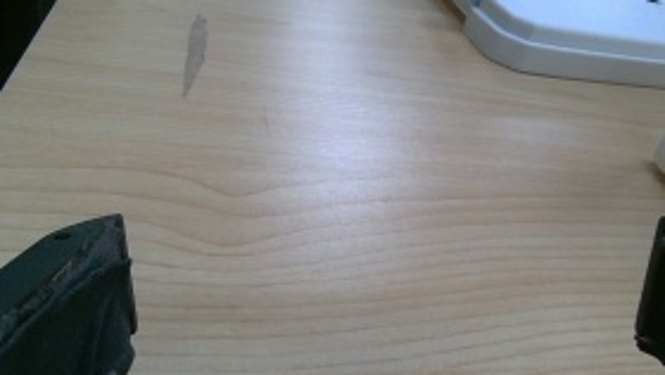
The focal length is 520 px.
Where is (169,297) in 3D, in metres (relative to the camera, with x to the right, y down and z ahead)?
(-0.045, 0.030, 0.140)

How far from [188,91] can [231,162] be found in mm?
52

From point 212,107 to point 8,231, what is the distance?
9.5 cm

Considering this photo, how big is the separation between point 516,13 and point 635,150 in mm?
104

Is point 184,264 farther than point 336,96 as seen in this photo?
No

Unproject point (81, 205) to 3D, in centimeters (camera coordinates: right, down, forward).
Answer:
(-7.8, 0.6, 16.1)

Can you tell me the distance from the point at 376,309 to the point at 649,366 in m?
0.085

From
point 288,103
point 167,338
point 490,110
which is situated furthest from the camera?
point 490,110

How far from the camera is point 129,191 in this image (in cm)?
17.0

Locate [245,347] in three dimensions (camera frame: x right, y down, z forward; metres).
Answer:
(-0.023, 0.042, 0.132)

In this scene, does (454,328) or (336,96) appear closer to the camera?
(454,328)

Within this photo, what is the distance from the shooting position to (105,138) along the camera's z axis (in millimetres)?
189

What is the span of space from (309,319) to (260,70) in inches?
5.79

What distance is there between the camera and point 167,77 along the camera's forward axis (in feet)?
0.759

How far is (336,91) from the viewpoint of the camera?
0.250 meters

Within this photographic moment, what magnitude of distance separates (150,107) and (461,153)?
0.434ft

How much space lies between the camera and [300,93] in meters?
0.243

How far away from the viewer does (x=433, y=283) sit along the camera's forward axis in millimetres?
163

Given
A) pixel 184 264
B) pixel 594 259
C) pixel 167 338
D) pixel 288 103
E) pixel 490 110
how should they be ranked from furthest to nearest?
pixel 490 110, pixel 288 103, pixel 594 259, pixel 184 264, pixel 167 338

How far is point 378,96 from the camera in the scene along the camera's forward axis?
0.835 feet

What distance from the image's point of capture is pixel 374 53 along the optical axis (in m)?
0.293

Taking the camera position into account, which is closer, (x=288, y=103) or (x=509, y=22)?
(x=288, y=103)

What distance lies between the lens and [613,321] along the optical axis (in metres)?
0.164
